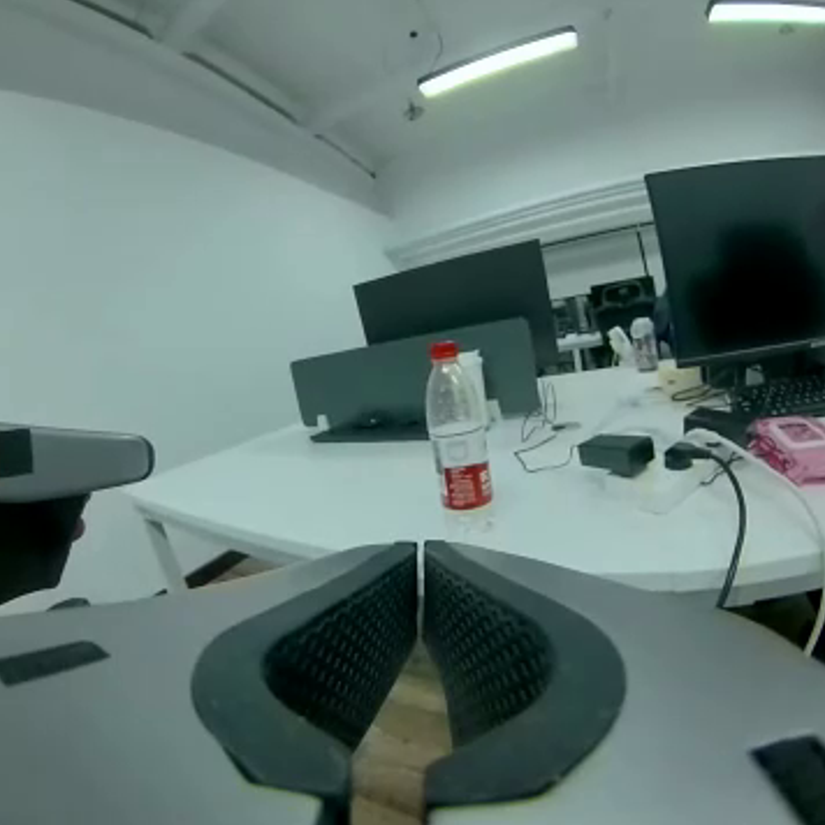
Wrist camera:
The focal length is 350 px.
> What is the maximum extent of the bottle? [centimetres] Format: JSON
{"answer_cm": 19.6}
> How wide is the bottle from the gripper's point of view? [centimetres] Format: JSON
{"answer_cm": 6.8}
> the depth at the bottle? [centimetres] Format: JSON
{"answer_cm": 37.7}
